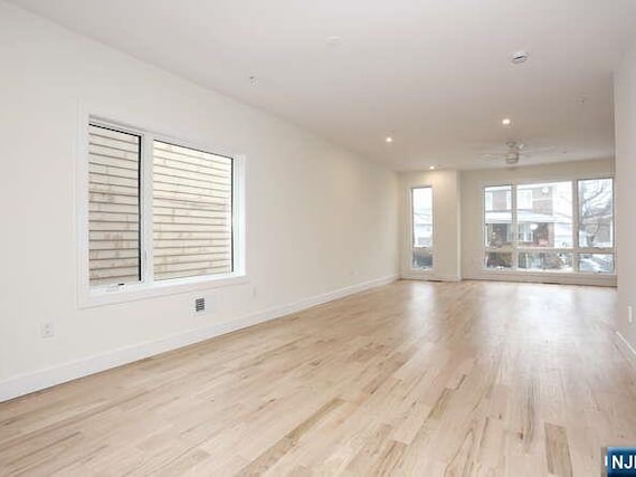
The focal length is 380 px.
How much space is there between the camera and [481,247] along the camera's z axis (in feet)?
31.5

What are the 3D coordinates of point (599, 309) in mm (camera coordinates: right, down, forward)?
(4165, 1059, 5694)

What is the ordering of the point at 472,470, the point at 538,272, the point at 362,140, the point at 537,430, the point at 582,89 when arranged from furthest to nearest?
the point at 538,272
the point at 362,140
the point at 582,89
the point at 537,430
the point at 472,470

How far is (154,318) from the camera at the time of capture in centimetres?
362

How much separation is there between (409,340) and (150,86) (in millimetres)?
3617

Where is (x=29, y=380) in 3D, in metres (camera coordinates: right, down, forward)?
(-2.06, 1.01, 2.70)

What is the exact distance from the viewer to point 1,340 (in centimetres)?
258

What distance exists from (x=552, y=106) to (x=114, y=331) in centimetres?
553

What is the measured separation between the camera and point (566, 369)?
3173 mm

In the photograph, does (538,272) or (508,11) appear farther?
(538,272)

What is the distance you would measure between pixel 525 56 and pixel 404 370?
117 inches

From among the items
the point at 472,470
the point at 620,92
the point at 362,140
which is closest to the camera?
the point at 472,470

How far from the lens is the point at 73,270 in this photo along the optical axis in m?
2.99

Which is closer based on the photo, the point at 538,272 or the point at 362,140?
the point at 362,140

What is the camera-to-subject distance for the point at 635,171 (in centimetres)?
311

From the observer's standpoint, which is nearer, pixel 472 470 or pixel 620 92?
pixel 472 470

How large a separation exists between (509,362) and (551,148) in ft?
17.5

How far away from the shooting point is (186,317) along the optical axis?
3.93 metres

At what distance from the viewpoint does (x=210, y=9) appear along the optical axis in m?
2.74

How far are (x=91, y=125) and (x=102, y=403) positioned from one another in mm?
2260

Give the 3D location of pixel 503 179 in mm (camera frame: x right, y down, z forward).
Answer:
(4499, -1437, 9315)

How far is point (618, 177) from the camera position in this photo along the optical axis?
3.68 metres

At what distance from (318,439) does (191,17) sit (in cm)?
300
